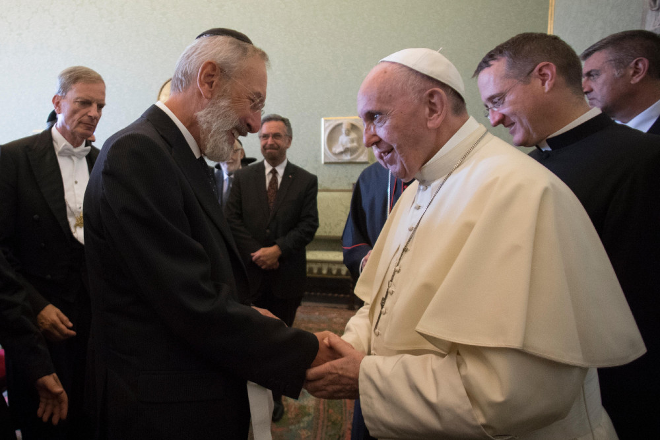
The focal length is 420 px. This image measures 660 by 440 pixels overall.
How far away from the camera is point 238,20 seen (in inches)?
266

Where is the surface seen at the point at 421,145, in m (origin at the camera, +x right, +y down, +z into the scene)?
(0.30, -0.25, 1.38)

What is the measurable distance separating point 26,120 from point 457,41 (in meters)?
7.51

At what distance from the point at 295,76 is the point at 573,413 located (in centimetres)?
631

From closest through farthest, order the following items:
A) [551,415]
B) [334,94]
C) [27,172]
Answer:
1. [551,415]
2. [27,172]
3. [334,94]

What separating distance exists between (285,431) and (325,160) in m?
4.45

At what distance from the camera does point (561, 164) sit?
1881mm

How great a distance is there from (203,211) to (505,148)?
0.98 metres

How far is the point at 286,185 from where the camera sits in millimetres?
3838

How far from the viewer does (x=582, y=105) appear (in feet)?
6.27

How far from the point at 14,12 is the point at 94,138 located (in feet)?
22.9

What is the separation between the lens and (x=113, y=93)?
7180 millimetres

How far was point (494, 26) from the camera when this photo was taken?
19.7 ft

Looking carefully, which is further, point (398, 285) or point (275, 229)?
point (275, 229)

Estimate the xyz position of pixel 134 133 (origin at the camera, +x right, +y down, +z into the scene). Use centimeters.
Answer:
(-55, -24, 118)

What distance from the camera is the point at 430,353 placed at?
1.18 m

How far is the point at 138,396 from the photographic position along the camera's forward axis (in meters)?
1.21

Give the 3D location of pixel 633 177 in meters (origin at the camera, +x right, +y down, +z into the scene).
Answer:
(1.17, -0.17, 1.61)

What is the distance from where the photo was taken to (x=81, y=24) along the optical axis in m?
7.21

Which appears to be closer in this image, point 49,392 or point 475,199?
point 475,199

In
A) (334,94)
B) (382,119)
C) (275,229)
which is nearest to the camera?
(382,119)

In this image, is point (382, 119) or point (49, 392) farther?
point (49, 392)

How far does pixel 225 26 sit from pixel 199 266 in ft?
20.9
